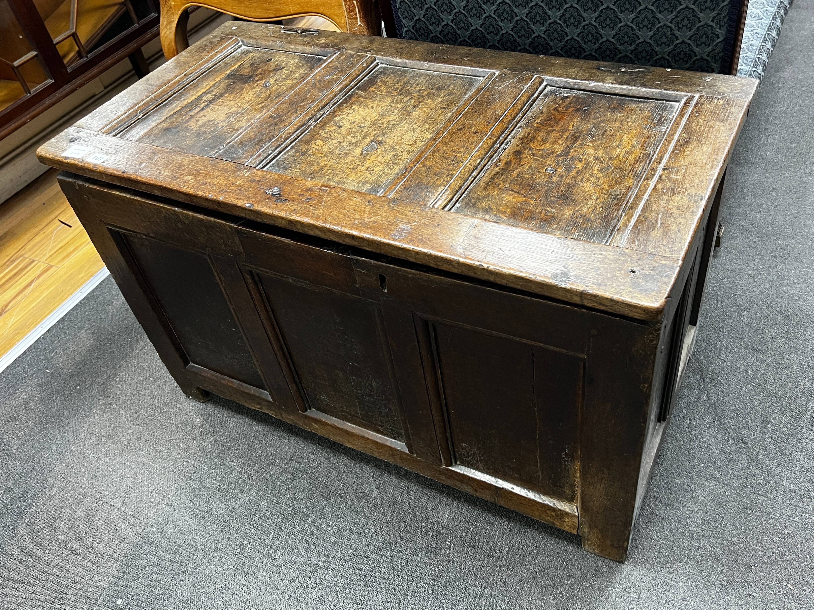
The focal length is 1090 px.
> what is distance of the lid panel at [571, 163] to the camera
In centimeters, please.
~152.8 centimeters
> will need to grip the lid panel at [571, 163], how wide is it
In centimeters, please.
~21.9 centimeters
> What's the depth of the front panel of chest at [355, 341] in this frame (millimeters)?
~1675 millimeters
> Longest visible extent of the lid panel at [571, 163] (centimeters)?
~34.3 centimeters
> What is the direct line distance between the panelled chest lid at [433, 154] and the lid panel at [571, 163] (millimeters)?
~201 millimeters
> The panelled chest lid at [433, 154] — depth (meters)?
~1.577 meters
